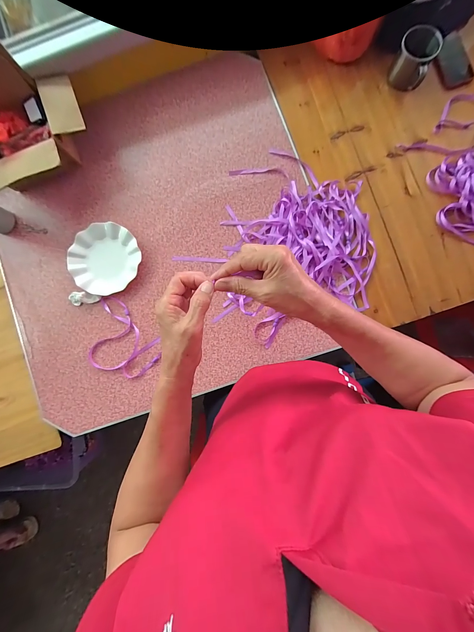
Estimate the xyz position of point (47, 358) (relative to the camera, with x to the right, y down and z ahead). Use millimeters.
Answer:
(-500, 111, 658)

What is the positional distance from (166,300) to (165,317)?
20 mm

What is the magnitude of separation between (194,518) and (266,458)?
0.074m

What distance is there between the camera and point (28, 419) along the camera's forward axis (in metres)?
0.696

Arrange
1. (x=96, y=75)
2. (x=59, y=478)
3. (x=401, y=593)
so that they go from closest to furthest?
(x=401, y=593)
(x=96, y=75)
(x=59, y=478)

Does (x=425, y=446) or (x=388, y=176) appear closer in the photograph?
(x=425, y=446)

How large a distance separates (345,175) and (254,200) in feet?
0.787

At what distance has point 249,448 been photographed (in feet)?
0.812

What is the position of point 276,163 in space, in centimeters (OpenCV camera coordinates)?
(10.3, -39.5, 64.9)

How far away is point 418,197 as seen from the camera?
62.7 cm

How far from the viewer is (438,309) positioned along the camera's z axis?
0.608m

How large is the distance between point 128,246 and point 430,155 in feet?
2.652

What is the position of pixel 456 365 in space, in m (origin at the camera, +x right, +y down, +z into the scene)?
(0.263, 0.059, 0.299)

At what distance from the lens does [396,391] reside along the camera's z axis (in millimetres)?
329

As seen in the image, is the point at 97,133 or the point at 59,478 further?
the point at 59,478

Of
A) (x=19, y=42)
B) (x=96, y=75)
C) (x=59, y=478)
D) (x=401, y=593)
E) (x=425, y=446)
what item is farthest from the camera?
(x=59, y=478)

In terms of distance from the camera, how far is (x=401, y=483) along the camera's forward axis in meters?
0.164

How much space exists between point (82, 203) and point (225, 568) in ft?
2.606

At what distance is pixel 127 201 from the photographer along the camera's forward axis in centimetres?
66.7

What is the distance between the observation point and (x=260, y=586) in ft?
0.487

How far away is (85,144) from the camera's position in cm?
66.3

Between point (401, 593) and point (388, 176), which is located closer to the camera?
point (401, 593)

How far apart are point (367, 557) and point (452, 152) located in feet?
2.872
